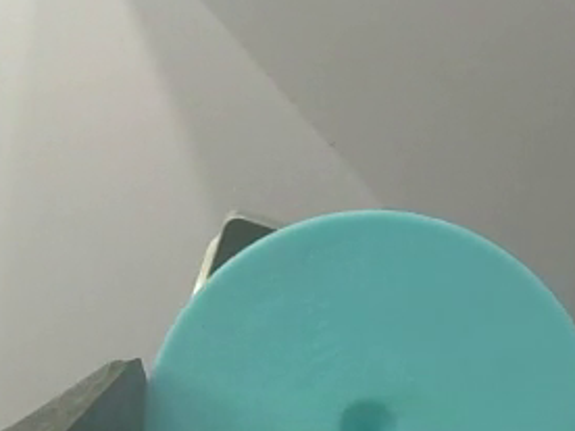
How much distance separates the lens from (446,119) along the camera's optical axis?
96.5cm

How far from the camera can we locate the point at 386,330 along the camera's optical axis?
0.142 meters

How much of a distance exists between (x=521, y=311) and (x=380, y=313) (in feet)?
0.073

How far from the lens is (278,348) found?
14.4 cm

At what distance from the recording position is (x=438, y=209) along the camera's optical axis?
106.5cm

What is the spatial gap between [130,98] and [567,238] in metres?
0.493

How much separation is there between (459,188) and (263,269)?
90.0 cm

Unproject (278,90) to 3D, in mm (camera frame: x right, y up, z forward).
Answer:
(-7, 146, 1084)

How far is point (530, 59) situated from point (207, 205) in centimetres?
37.5

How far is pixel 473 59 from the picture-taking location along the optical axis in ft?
2.917

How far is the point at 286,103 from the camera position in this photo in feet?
3.564

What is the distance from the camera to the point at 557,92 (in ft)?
2.801

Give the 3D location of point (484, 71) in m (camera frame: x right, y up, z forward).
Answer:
(0.197, 0.142, 0.892)

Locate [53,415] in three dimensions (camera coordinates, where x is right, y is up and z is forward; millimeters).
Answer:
(-30, -26, 119)

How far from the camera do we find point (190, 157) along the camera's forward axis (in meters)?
1.003

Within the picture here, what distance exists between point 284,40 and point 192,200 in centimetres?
21.2

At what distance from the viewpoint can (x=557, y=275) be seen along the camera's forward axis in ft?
3.331

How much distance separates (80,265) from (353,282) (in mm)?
797
